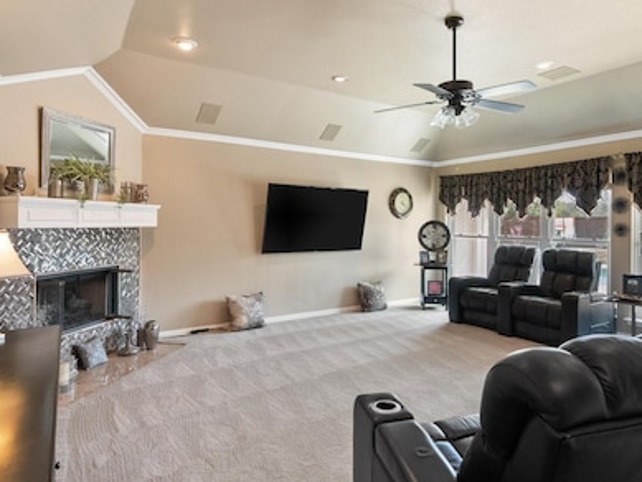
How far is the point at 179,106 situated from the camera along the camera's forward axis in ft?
17.0

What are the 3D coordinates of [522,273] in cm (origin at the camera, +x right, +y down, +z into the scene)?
(297, 47, 620)

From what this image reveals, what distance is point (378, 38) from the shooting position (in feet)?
12.2

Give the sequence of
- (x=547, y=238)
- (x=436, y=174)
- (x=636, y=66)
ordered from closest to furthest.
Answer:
(x=636, y=66) → (x=547, y=238) → (x=436, y=174)

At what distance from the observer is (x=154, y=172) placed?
5541 millimetres

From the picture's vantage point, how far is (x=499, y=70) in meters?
4.38

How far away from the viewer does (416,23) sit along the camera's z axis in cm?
342

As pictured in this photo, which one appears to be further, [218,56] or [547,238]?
[547,238]

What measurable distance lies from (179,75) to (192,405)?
3.32 meters

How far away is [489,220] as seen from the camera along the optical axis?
7427 millimetres

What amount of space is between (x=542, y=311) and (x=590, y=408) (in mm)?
4672

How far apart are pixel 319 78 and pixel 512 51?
81.2 inches

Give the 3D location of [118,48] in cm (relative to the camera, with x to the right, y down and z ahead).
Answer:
(-180, -173, 394)

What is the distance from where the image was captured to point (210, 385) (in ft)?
13.2

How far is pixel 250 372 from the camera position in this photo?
4.35 metres

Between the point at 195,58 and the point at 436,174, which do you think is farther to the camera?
the point at 436,174

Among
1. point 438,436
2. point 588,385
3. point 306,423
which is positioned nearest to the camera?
point 588,385

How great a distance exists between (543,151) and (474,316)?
2.64 m

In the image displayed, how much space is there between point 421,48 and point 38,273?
397 centimetres

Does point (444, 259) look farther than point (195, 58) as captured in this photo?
Yes

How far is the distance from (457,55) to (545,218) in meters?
3.63

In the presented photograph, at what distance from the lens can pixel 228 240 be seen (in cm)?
605

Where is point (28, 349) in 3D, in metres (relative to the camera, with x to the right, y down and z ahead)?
(-1.40, 0.52, 2.22)
